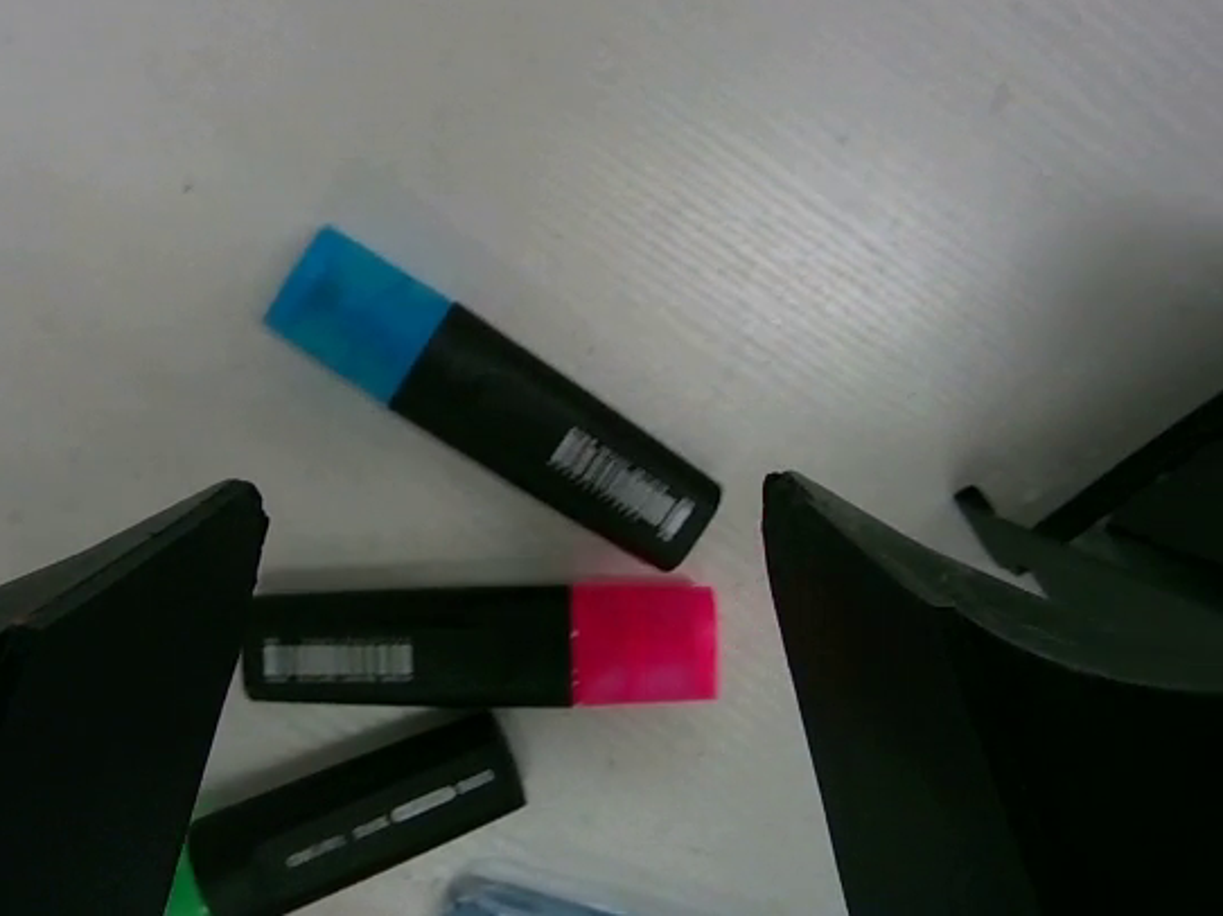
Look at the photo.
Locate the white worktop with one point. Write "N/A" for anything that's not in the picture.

(831, 104)

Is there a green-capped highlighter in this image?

Yes

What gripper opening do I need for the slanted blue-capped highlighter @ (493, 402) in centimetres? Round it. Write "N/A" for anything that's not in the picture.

Roughly 3 centimeters

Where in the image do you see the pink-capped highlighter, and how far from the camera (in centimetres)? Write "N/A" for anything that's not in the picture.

(493, 646), 19 centimeters

